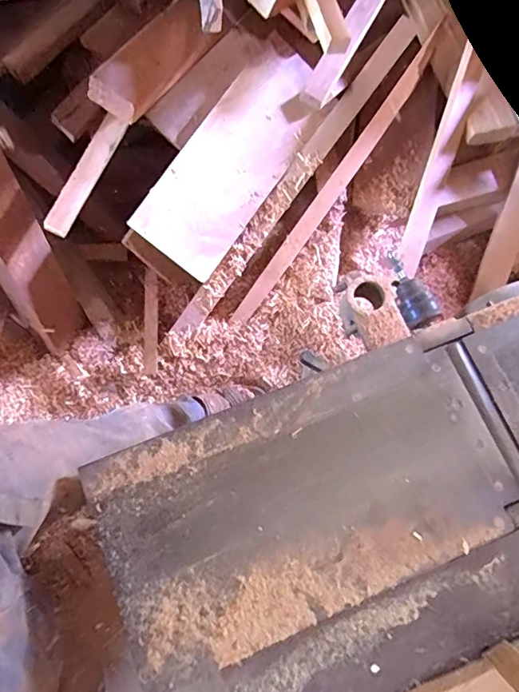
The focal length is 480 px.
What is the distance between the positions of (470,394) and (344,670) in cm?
35.7

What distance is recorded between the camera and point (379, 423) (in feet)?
1.972

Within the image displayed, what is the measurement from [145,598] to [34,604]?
722 mm

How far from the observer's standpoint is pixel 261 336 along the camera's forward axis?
119.8cm

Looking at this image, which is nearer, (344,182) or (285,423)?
(285,423)

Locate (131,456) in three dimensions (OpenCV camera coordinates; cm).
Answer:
(-15.7, 13.5, 58.6)

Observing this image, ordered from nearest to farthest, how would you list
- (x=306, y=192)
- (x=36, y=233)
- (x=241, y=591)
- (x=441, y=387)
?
(x=241, y=591) < (x=441, y=387) < (x=36, y=233) < (x=306, y=192)

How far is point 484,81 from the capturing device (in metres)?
1.086

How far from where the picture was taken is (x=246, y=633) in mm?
531

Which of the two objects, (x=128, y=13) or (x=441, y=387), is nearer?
(x=441, y=387)

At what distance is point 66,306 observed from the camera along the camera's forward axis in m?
1.266

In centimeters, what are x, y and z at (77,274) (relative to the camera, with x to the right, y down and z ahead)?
(-47.2, -18.6, 124.5)

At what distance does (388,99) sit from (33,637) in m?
1.426

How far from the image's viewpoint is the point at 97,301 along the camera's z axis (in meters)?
1.253

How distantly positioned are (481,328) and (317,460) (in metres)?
0.292

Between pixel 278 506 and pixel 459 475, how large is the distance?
0.745 ft

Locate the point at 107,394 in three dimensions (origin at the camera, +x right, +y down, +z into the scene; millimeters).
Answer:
(-381, 121, 1202)

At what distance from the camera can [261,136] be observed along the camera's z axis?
1086 millimetres

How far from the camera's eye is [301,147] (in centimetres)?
111.6

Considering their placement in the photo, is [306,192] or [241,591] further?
[306,192]

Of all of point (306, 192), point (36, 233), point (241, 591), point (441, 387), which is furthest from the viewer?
point (306, 192)

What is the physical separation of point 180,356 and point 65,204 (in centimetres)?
42.8

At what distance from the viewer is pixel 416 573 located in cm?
55.5
